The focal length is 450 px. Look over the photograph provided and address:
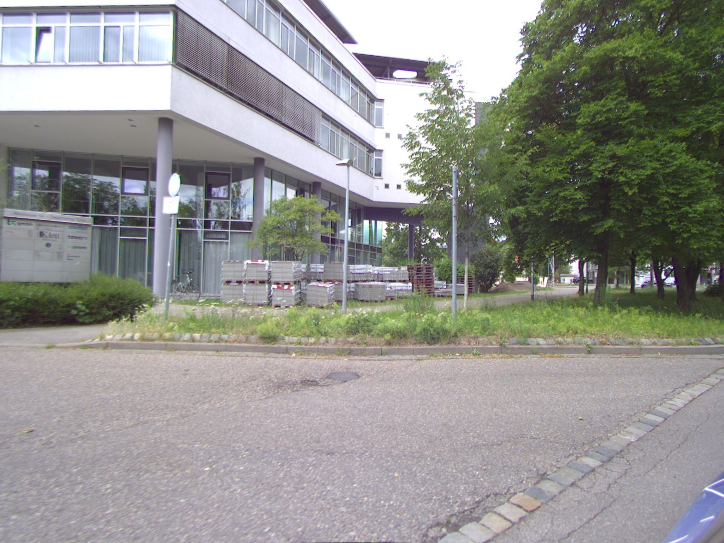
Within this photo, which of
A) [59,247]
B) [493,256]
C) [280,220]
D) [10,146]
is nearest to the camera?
[59,247]

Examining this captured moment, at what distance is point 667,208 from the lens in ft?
36.6

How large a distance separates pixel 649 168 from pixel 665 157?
2.22ft

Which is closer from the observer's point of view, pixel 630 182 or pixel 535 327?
pixel 535 327

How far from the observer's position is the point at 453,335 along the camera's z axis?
755 cm

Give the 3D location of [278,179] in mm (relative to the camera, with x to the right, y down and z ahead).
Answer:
(-4493, -4731, 24048)

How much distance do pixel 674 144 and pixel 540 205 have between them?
11.0ft

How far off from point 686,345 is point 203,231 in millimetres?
19296

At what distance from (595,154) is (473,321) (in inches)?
257

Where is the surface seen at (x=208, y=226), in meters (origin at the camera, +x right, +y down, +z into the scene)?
(-9.10, -2.56, 26.52)

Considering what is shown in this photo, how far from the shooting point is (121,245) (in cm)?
2113

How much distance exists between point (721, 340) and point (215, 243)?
19.4m

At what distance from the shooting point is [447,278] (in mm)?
26761

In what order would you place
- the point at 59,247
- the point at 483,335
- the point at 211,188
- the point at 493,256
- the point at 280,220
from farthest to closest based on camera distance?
1. the point at 493,256
2. the point at 211,188
3. the point at 280,220
4. the point at 59,247
5. the point at 483,335

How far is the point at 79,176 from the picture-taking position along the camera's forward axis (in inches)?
1001

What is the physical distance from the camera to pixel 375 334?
7.52 meters

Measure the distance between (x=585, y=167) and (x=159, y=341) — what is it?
35.3ft

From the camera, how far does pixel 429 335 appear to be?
24.4ft

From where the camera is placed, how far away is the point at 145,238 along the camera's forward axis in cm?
2118

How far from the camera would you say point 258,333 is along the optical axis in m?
7.48

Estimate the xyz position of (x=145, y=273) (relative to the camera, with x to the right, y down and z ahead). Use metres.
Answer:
(-10.20, 0.07, 21.07)

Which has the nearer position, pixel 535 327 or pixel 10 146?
pixel 535 327

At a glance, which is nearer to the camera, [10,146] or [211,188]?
[10,146]
